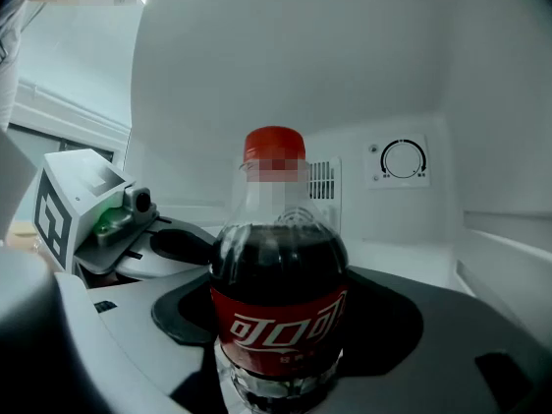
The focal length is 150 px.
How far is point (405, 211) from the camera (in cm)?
11.7
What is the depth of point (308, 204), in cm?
9.8
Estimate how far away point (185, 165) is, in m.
0.23
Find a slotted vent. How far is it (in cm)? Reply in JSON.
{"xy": [322, 174], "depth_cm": 18.0}
